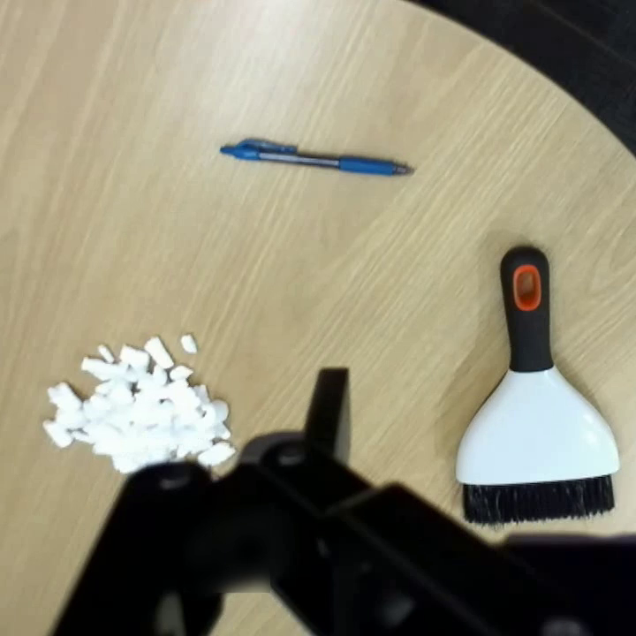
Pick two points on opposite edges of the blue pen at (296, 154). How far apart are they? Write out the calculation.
Actual size ~ 13.8 cm
Edge pixels: (223, 146), (412, 169)
Size in pixels = sqrt((412 - 223)**2 + (169 - 146)**2) = 190 px
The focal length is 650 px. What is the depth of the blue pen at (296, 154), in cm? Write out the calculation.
Distance from the camera = focal length * actual size / size in pixels = 650 * 13.8 / 190 = 47.2 cm
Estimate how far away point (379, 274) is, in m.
0.52
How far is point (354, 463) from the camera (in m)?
0.62
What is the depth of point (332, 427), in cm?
12.7
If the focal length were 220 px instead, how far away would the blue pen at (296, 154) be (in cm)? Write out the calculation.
Distance from the camera = focal length * actual size / size in pixels = 220 * 13.8 / 190 = 16.0 cm
